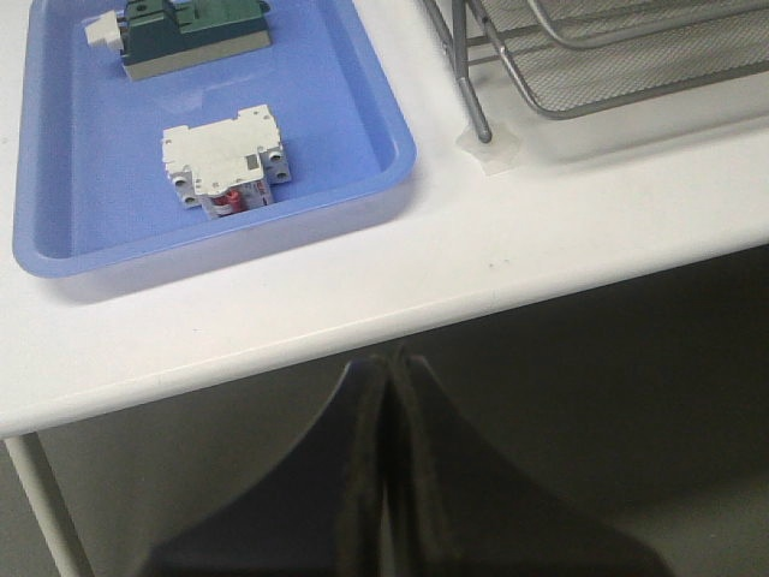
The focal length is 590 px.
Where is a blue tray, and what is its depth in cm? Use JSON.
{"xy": [97, 204], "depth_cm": 41.6}
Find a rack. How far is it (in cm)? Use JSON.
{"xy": [583, 60], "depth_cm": 44.7}
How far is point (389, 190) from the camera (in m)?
0.405
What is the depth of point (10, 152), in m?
0.454
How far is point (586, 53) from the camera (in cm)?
44.9
